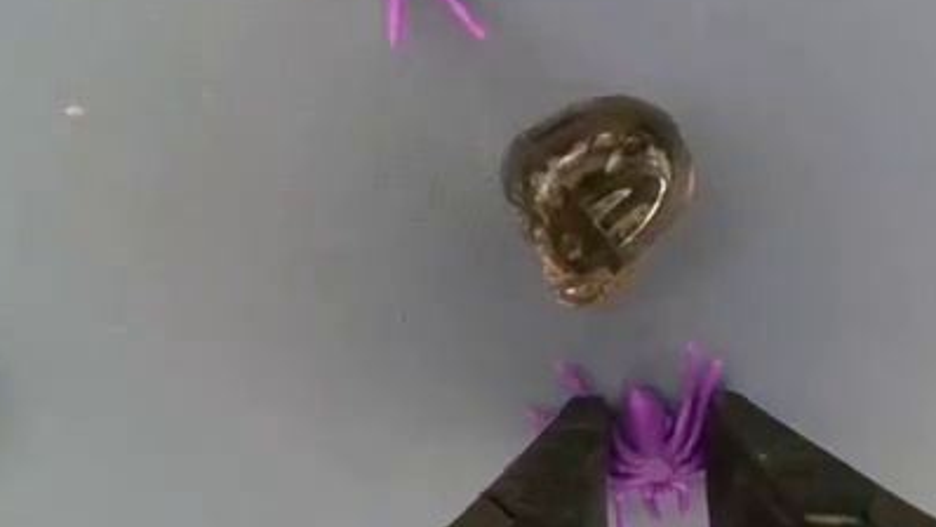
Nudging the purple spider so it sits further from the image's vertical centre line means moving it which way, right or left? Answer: Right
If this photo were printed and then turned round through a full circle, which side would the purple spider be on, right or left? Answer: Right
